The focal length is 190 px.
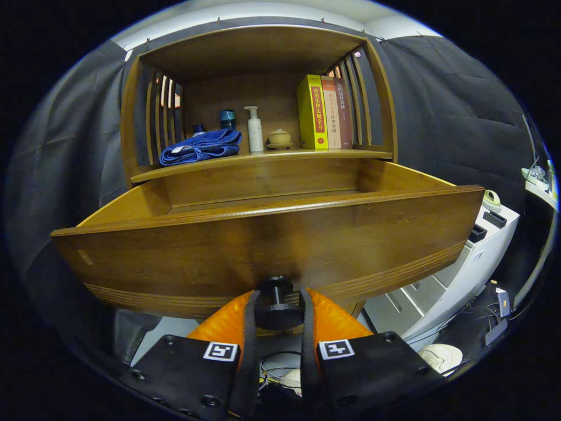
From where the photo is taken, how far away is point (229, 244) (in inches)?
5.21

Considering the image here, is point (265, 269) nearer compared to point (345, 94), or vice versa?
point (265, 269)

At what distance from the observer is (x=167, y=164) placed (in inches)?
16.31

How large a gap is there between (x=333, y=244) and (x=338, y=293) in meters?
0.064

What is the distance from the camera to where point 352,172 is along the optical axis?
468 millimetres

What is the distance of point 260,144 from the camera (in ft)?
2.019

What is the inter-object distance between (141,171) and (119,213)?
16.9 cm

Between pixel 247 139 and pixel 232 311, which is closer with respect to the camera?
pixel 232 311

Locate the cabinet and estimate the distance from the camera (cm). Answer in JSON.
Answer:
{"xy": [257, 117], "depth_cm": 58.8}

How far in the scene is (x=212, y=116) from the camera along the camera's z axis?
1.927ft

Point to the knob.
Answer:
[276,304]

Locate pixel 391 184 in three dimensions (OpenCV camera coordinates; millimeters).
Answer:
(220, -62, 333)

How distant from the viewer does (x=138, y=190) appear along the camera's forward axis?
0.294m

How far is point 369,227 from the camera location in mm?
141

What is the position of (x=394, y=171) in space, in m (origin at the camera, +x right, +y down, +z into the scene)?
(0.220, -0.090, 0.318)

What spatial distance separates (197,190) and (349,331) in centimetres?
45.9

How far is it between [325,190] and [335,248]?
35.7cm

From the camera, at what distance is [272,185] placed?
464 millimetres

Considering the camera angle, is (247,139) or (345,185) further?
(247,139)
